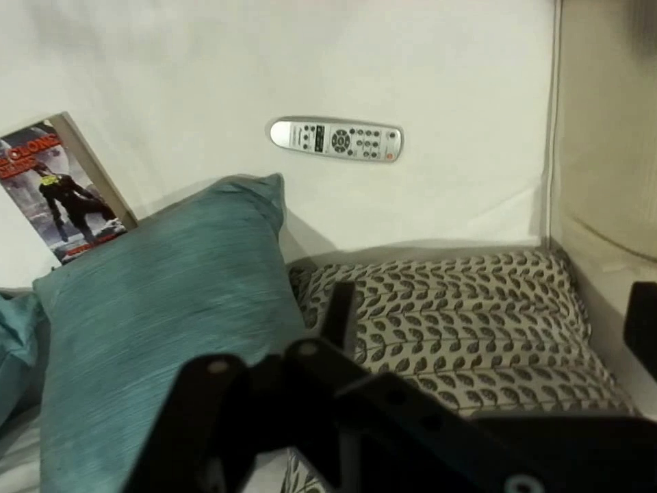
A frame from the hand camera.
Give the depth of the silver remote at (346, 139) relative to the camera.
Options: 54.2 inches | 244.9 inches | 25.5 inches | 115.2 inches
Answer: 25.5 inches
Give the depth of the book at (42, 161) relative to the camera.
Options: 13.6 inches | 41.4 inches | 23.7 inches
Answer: 23.7 inches
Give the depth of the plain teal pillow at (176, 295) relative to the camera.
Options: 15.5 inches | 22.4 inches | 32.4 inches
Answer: 22.4 inches
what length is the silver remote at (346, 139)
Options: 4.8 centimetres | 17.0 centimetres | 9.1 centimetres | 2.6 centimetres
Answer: 17.0 centimetres
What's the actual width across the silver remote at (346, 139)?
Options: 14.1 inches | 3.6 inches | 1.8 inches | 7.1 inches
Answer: 1.8 inches
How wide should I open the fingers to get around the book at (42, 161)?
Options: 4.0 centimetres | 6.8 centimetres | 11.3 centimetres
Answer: 11.3 centimetres
